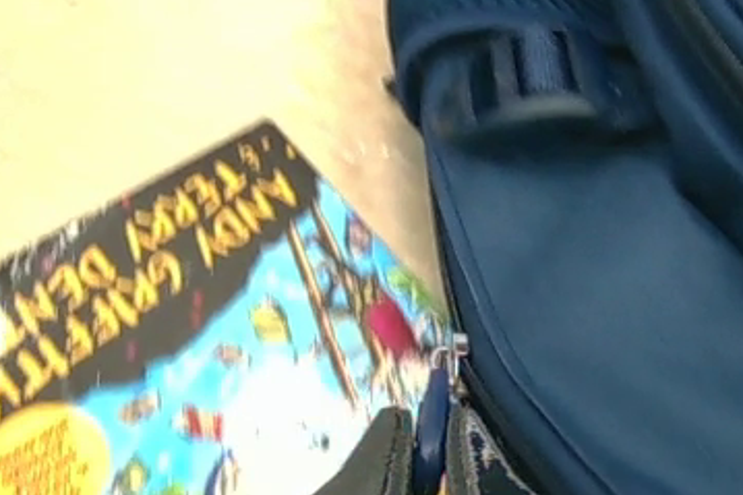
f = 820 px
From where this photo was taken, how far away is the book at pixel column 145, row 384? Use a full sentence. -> The camera is separated from the book at pixel column 145, row 384 by 21.4 cm.
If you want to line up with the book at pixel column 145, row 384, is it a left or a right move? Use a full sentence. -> Measured against the claw, the book at pixel column 145, row 384 lies left.
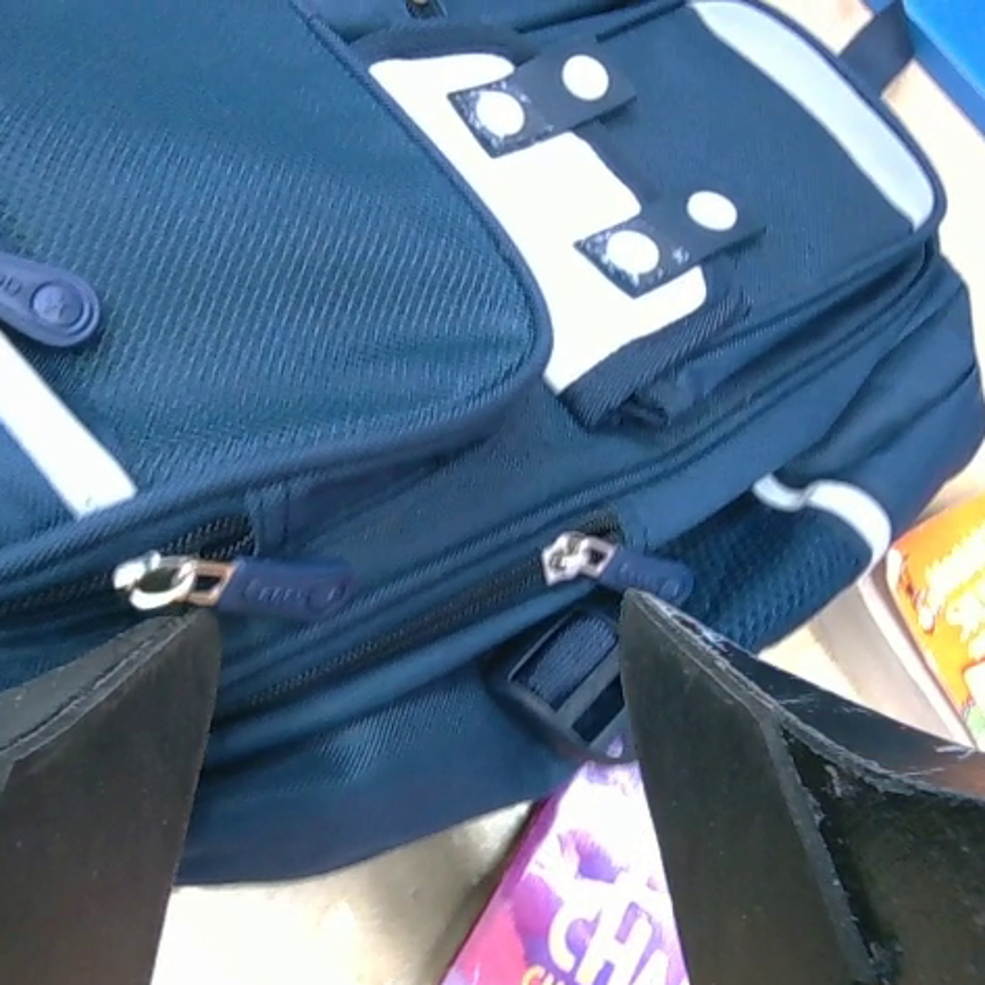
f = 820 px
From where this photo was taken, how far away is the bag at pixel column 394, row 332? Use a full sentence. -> The camera is separated from the bag at pixel column 394, row 332 by 16.3 cm.
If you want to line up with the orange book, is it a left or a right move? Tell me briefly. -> Measured against the claw, the orange book lies right.
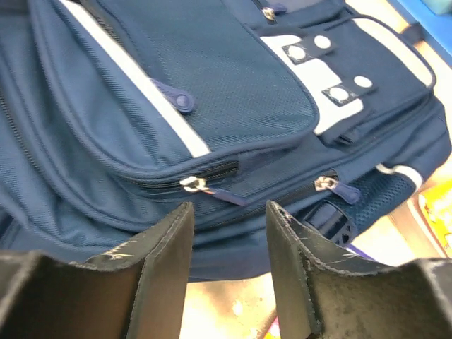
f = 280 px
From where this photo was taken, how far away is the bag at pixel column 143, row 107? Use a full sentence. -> The camera is separated from the bag at pixel column 143, row 107 by 15.2 cm.
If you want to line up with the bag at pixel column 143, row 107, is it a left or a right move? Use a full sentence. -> Measured against the claw, the bag at pixel column 143, row 107 lies left.
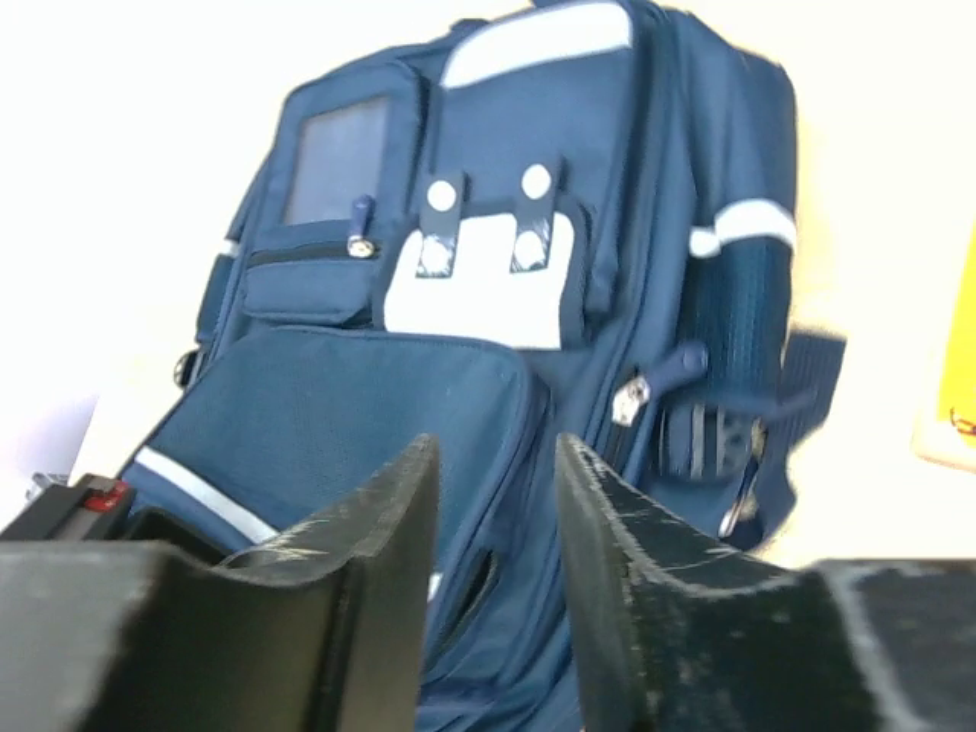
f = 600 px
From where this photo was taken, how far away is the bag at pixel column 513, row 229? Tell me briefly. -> The camera is separated from the bag by 27.9 cm.
